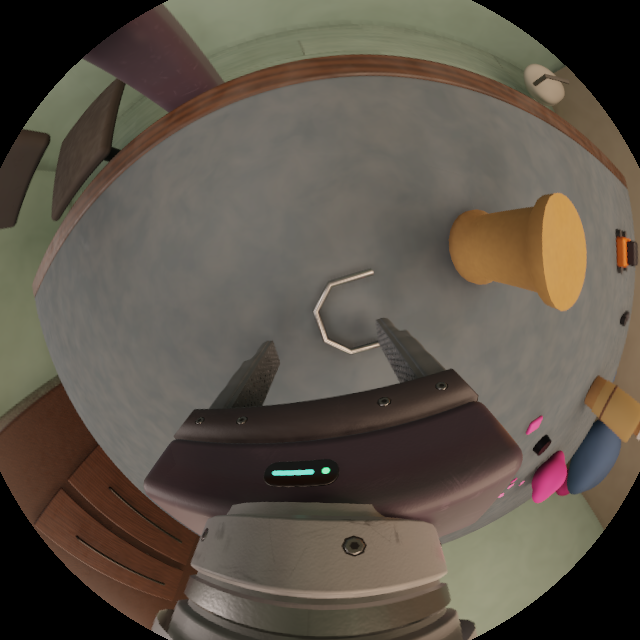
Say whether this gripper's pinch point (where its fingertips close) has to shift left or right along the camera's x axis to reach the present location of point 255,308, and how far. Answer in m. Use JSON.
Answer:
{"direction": "left", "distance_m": 0.069}

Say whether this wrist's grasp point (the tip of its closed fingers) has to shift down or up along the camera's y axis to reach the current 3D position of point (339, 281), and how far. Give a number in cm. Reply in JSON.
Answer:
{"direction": "up", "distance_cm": 5.4}

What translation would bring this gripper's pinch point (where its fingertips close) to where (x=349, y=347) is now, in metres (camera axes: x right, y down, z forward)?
(0.024, 0.008, 0.027)

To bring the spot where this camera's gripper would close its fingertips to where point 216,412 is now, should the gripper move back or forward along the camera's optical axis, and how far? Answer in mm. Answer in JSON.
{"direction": "back", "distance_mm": 110}

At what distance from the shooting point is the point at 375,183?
164 mm

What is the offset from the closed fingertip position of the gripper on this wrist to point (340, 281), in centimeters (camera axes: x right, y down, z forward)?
(1.3, -5.4, 0.2)

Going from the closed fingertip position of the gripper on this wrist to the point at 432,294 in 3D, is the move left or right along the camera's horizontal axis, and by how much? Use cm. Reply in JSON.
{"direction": "right", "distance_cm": 10.7}

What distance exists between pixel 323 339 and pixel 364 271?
2.93 inches

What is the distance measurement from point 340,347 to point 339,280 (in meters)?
0.064

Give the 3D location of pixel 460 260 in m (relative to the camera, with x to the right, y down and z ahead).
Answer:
(0.135, -0.057, 0.169)

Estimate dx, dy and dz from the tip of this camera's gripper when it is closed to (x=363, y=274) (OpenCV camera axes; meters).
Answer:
(0.033, -0.060, -0.001)

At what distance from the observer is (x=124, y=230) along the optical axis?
0.587ft

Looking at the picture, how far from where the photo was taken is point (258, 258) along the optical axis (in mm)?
189

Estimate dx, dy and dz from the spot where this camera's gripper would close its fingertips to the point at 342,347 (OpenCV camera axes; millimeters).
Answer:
(17, 7, 21)

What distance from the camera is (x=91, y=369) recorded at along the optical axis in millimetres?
256

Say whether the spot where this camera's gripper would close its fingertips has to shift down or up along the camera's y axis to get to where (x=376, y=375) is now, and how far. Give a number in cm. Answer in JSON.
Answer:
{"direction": "down", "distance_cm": 4.0}

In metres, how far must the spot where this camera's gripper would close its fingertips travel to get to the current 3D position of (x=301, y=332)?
0.035

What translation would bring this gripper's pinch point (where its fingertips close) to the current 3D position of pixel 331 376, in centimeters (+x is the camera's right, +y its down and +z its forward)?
(0.7, 4.1, 3.8)

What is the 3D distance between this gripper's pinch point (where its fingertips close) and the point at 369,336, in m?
0.050
